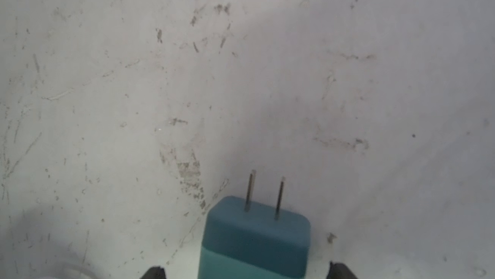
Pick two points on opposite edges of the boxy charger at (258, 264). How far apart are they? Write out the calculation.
Real size ≈ 4.1 cm
Edge pixels: (200, 252), (305, 274)
Size in the image = sqrt((305 - 200)^2 + (274 - 252)^2) = 107 px
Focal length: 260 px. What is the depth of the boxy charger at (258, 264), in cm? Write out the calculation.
Depth = focal length * real size / size in the image = 260 * 4.1 / 107 = 10.0 cm
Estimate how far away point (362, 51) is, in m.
0.109
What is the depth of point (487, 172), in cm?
9.9
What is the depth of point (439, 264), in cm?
10.3
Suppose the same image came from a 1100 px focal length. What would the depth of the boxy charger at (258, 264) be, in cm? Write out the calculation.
Depth = focal length * real size / size in the image = 1100 * 4.1 / 107 = 42.1 cm
